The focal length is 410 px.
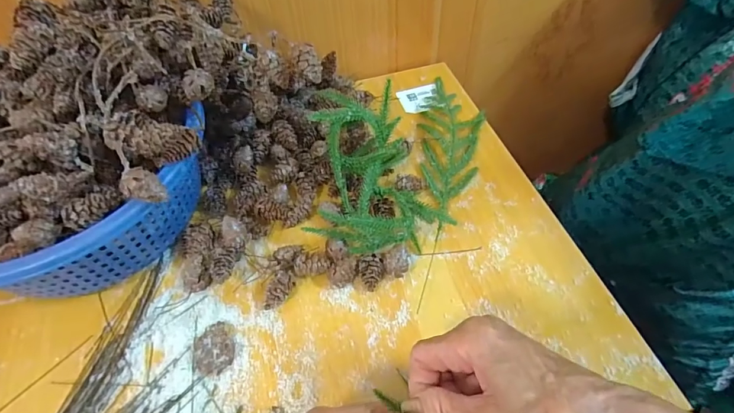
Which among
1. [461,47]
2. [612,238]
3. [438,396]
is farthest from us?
[461,47]

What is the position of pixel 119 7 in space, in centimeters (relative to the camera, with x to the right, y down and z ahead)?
(-21.2, -17.0, 34.9)

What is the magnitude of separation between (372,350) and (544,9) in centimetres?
55.5

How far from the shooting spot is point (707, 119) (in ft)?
1.192

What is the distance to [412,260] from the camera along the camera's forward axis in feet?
1.301

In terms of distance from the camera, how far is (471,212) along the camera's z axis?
43.0cm

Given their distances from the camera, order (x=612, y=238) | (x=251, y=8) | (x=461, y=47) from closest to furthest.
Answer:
1. (x=251, y=8)
2. (x=612, y=238)
3. (x=461, y=47)

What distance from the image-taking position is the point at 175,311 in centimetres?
37.5

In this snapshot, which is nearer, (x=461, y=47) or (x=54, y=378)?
(x=54, y=378)

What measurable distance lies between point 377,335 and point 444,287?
0.251 feet

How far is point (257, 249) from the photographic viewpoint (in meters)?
0.417

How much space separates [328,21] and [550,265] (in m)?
0.388

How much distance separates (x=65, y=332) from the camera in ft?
1.227

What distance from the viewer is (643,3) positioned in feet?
2.074

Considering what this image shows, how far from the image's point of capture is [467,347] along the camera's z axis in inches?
8.84

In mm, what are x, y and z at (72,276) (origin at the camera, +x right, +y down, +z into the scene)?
(-250, 59, 345)

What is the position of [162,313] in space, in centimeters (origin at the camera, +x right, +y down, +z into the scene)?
(-18.8, 9.8, 37.4)

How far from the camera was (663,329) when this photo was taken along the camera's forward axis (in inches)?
21.56

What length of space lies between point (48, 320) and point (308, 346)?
0.250 meters

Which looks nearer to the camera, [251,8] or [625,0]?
[251,8]

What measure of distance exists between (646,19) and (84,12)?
77.5cm

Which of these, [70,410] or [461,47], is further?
[461,47]
